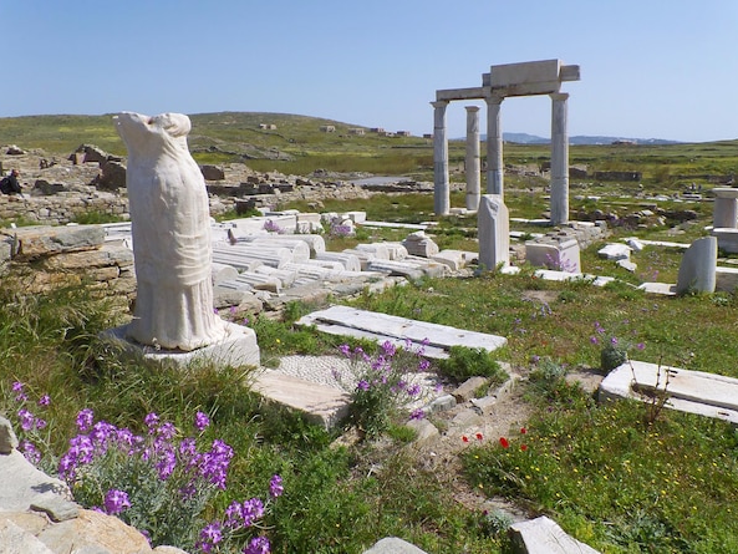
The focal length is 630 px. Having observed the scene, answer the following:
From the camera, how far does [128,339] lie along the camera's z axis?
5.21 m

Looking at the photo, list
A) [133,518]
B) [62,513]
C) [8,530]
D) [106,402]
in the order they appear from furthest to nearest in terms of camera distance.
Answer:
[106,402]
[133,518]
[62,513]
[8,530]

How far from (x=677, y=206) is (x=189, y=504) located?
84.9 ft

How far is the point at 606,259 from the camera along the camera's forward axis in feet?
48.3

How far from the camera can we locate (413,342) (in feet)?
23.1

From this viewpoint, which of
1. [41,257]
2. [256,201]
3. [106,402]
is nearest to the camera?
[106,402]

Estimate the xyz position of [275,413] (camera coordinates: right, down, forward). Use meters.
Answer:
(-0.70, 1.03, 4.76)

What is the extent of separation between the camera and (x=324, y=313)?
324 inches

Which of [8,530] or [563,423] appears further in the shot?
[563,423]

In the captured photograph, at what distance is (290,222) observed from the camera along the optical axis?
1670cm

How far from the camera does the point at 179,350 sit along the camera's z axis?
16.5 ft

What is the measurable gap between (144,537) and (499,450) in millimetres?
2770

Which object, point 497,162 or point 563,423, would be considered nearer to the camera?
point 563,423

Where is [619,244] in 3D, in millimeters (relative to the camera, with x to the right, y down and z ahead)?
(6507, -842, 16413)

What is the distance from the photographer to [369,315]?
8094mm

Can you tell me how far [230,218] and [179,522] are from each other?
17.0 meters

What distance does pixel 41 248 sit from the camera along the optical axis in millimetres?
6130

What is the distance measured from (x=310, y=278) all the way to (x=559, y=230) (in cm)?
974

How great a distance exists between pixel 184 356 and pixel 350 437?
1445 mm

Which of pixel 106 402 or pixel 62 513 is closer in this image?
pixel 62 513

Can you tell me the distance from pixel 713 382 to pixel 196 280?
4.77 meters

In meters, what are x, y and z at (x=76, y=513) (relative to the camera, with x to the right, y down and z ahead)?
(-1.16, 0.94, 2.51)

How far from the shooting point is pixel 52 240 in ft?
20.4
